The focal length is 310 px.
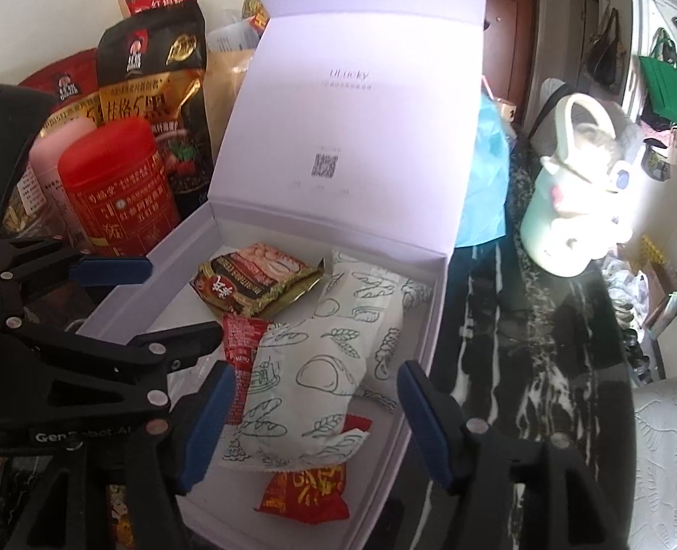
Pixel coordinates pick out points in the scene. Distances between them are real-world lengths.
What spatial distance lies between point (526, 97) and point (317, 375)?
410.4 centimetres

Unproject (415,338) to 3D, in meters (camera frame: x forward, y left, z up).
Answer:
(0.212, -0.056, -0.045)

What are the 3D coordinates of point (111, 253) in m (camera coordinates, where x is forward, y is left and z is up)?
(0.231, 0.212, 0.022)

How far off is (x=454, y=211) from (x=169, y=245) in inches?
9.11

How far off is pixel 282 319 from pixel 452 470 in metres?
0.190

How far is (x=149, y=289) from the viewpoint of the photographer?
8.64 inches

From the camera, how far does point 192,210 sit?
0.330m

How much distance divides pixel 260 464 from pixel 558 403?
227 mm

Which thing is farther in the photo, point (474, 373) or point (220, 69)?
point (220, 69)

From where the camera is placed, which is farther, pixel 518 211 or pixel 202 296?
pixel 518 211

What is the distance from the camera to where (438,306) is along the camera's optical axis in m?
0.189

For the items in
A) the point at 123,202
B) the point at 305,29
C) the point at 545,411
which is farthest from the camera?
the point at 305,29

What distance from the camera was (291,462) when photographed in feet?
0.410

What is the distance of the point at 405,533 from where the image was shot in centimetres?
13.3

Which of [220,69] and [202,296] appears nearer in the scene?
[202,296]

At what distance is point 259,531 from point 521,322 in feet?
0.870

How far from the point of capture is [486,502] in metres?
0.047

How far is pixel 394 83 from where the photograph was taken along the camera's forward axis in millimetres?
214

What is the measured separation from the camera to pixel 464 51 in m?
0.195

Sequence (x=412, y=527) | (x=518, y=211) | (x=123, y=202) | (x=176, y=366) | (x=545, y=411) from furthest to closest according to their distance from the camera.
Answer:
1. (x=518, y=211)
2. (x=123, y=202)
3. (x=545, y=411)
4. (x=412, y=527)
5. (x=176, y=366)

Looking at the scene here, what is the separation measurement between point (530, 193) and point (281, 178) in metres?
0.406

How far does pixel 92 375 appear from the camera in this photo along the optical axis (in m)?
0.077

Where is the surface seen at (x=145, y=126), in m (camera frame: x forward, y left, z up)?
(0.208, 0.166, 0.134)
